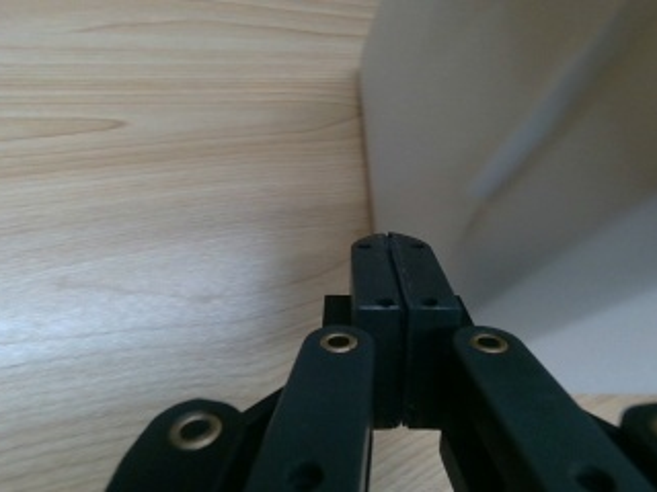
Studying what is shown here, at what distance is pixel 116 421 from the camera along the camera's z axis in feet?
0.380

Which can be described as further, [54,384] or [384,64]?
[384,64]

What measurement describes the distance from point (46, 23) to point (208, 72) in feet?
0.198

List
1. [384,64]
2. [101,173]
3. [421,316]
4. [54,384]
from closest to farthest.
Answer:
[421,316] → [54,384] → [101,173] → [384,64]

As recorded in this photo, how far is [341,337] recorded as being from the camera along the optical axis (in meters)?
0.073

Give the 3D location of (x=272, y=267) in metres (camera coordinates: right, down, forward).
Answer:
(-0.019, 0.007, 0.150)

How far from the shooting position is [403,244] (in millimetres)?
99

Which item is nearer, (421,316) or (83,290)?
(421,316)

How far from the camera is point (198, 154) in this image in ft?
0.534

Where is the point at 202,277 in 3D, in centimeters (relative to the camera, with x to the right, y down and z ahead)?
(-3.9, 1.0, 14.1)

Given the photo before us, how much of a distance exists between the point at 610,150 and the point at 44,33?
0.192 metres

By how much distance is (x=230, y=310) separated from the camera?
139mm

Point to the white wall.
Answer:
[524,206]

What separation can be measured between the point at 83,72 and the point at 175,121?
1.48 inches

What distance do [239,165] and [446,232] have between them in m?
0.094

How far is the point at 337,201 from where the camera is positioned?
0.560 feet

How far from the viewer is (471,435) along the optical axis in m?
0.069

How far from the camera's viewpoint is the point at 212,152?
0.541 ft
